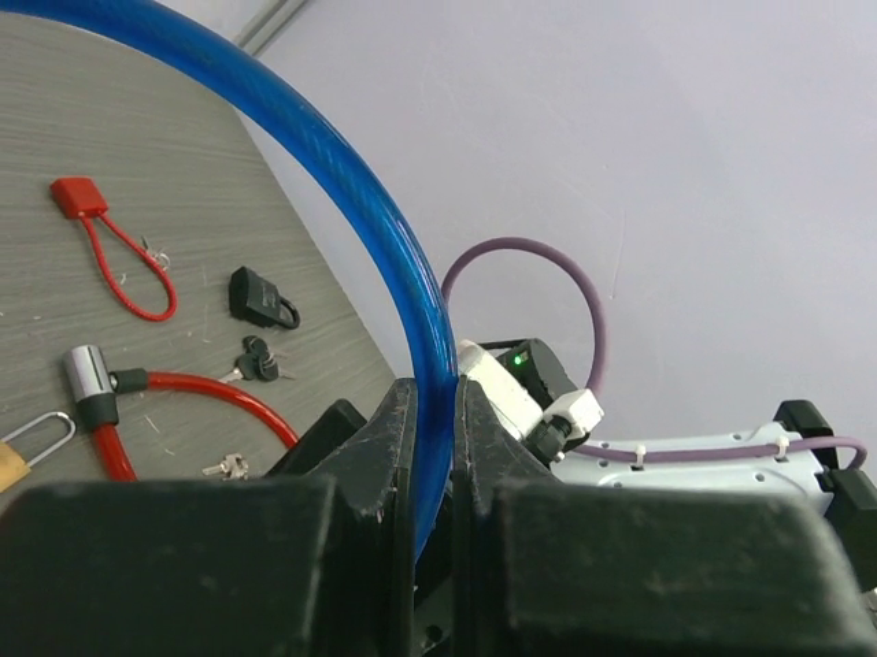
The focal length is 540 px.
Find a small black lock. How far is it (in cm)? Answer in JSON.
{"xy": [256, 301], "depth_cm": 56.0}
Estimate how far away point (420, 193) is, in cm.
76.5
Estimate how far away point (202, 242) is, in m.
0.575
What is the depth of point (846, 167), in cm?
60.9
